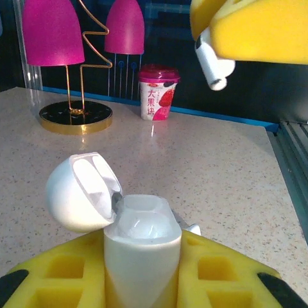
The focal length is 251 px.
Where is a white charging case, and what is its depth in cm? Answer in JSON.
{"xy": [142, 247], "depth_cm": 5.8}
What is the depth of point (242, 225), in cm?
29.9
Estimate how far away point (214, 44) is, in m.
0.092
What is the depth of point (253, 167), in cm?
41.9
